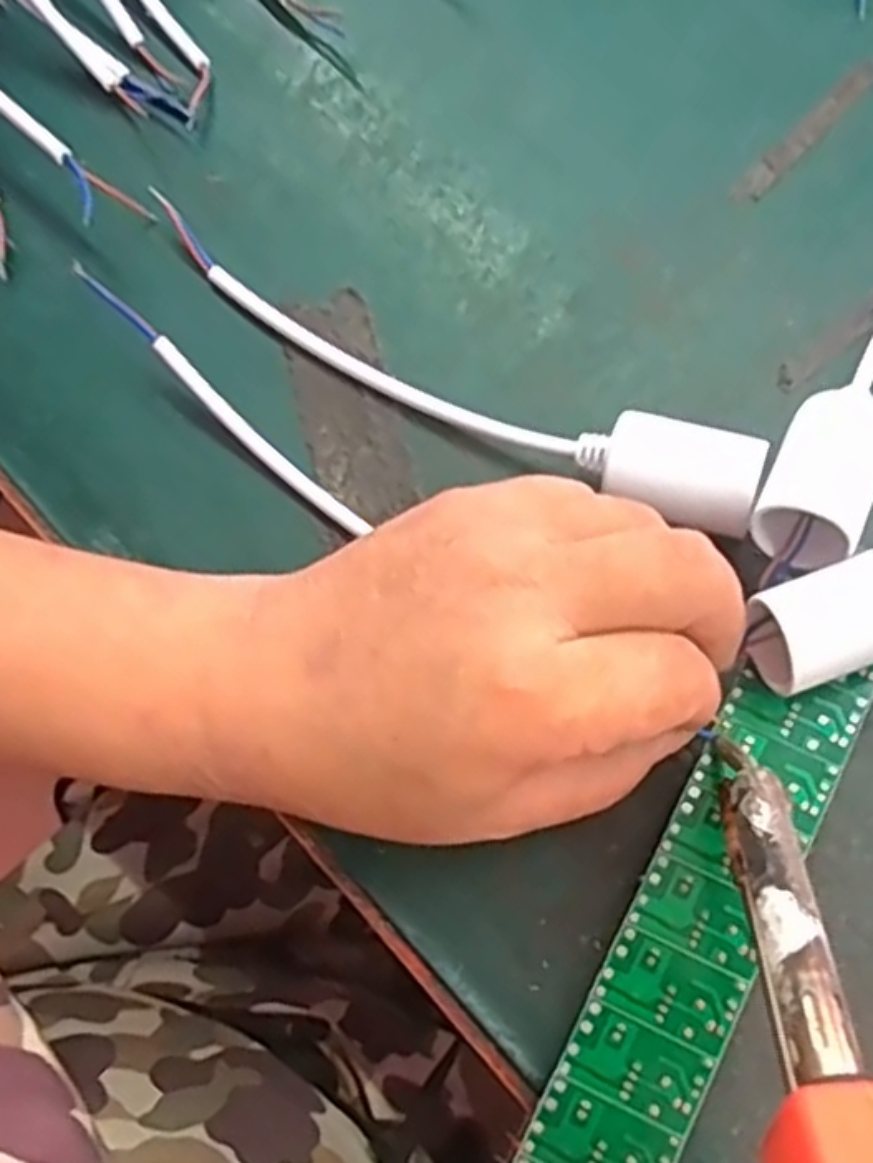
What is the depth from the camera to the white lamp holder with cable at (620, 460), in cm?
30.7
